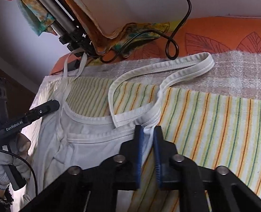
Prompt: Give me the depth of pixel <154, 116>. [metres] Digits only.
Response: 0.131

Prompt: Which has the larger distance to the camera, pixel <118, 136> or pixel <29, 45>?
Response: pixel <29, 45>

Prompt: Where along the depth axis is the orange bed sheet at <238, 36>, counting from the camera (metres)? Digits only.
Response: 0.113

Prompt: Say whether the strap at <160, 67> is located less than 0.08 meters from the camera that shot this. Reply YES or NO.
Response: NO

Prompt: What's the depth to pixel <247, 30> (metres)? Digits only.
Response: 0.107

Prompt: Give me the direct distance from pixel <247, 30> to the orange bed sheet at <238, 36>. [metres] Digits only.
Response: 0.015

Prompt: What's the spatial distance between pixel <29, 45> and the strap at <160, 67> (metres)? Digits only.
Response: 0.642

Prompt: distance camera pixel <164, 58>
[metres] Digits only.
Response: 0.160

